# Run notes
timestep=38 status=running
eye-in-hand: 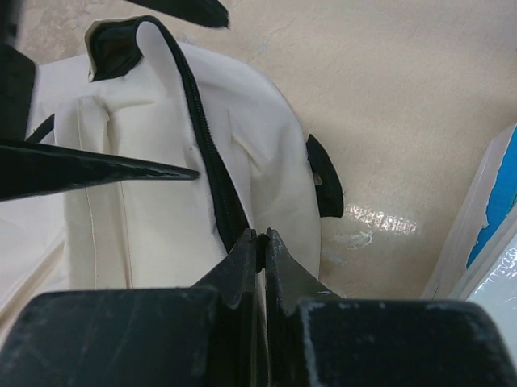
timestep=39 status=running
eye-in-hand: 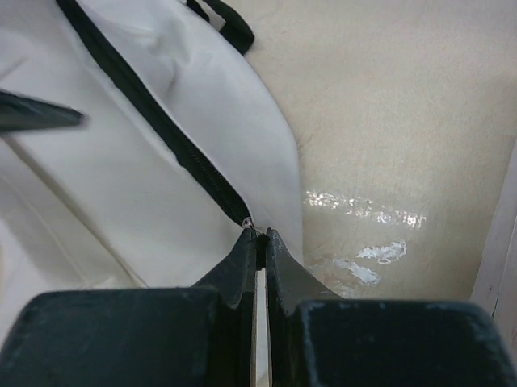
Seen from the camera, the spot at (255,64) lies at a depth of 0.24 metres.
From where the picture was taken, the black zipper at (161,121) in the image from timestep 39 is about 0.22 metres away.
